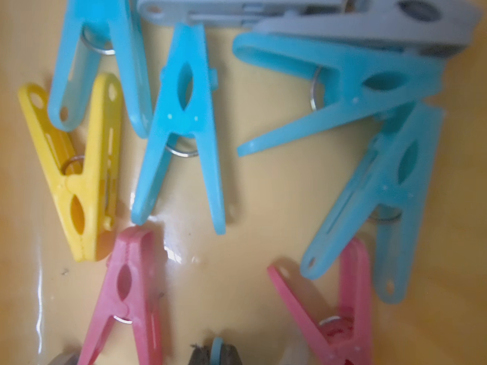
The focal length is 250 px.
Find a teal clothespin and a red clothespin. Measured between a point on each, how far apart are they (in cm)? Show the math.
Teal clothespin: at (100, 17), depth ≈ 7.0 cm
Red clothespin: at (338, 339), depth ≈ 8.3 cm
Gap across the image ≈ 11.5 cm
Depth gap = 8.3 − 7.0 = 1.3 cm
Total distance = √(gap across the image² + depth gap²) = √(11.5² + 1.3²) = 11.6 cm
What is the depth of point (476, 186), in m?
0.068
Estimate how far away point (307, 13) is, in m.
0.068
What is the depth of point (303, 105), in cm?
7.7
